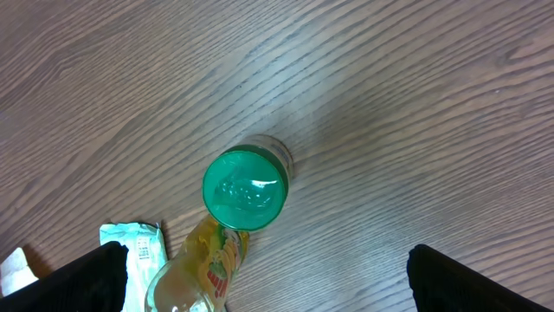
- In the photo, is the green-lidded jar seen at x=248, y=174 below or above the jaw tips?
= above
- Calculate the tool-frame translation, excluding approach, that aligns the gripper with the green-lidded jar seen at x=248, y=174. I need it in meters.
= left by 0.020, down by 0.030
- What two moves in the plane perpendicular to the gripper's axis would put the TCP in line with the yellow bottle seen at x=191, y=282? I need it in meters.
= left by 0.064, down by 0.106
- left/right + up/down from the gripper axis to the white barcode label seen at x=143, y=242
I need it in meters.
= left by 0.145, down by 0.144
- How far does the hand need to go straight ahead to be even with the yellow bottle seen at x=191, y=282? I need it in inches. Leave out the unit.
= 3.2
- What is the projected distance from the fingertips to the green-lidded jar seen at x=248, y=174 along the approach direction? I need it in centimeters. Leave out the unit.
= 11.3
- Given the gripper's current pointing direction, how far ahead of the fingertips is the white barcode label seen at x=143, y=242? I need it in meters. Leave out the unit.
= 0.167
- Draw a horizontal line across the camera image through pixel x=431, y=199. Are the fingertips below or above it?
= below
